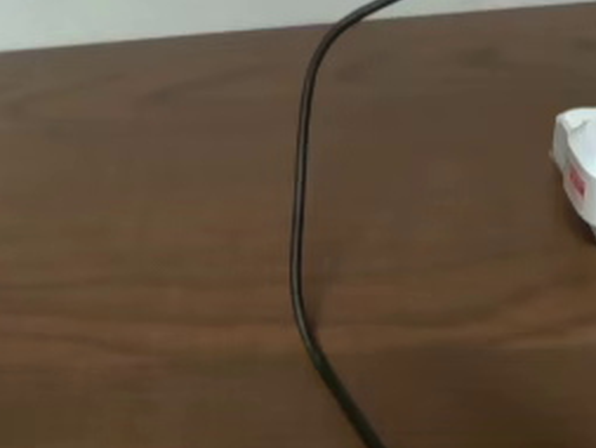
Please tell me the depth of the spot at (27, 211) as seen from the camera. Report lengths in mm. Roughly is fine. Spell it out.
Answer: four hundred thirty-eight millimetres
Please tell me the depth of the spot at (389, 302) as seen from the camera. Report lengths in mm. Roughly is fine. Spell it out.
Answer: three hundred fifty-four millimetres
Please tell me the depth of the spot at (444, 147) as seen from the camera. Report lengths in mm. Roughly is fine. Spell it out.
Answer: four hundred forty-eight millimetres
